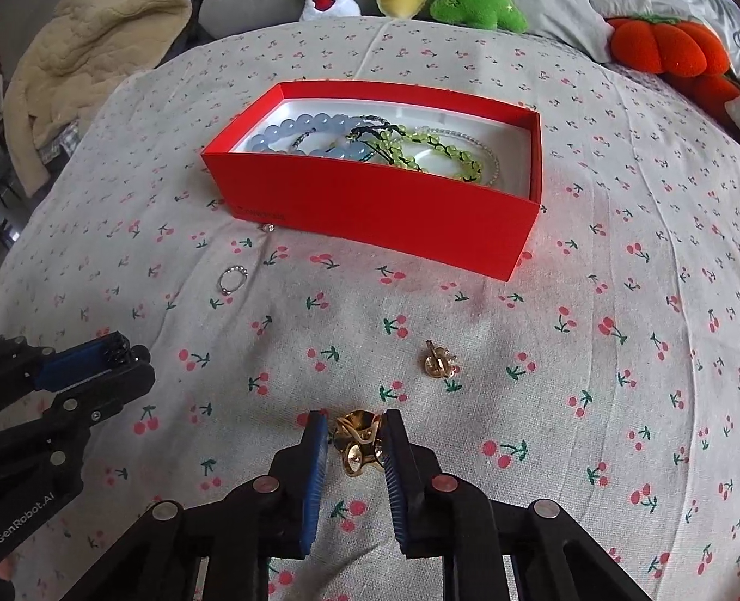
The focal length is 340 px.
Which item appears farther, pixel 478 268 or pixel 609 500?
pixel 478 268

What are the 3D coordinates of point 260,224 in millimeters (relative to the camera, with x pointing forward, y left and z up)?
(202, 69, 49)

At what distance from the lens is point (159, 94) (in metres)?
0.387

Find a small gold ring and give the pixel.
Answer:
[439,363]

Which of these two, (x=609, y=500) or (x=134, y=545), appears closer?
(x=134, y=545)

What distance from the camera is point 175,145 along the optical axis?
276mm

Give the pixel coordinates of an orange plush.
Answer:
(664, 44)

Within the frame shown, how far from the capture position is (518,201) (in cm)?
12.2

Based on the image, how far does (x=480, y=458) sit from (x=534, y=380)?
0.042m

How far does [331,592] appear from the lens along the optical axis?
88 mm

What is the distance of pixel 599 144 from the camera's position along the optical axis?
0.772 ft

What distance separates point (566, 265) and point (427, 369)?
0.344 ft

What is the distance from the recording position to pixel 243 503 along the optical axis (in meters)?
0.063

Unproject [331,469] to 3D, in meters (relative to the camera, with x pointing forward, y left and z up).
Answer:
(0.121, 0.015, -0.067)

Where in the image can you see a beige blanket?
(97,23)

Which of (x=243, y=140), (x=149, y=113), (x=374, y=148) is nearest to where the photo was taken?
(x=374, y=148)

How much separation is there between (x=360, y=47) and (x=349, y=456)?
416 mm

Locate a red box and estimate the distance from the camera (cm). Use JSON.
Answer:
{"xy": [386, 208], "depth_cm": 15.6}

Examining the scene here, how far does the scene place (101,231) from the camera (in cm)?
21.6

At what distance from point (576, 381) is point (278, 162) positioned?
0.175m

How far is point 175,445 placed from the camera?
0.127 metres

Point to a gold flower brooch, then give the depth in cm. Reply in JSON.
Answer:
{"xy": [356, 442], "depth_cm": 12.0}
